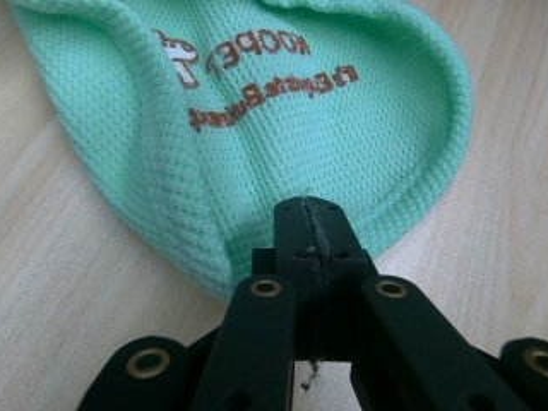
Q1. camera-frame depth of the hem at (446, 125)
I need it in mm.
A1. Its depth is about 124mm.

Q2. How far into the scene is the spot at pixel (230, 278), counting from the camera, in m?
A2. 0.087m.

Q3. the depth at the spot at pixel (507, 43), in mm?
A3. Somewhere near 163mm.

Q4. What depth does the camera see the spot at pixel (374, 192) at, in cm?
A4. That's 11.0cm.

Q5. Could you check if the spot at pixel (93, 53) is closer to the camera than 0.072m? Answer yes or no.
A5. No.

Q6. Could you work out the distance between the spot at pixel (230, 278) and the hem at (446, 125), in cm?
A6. Best guess: 8.9cm.

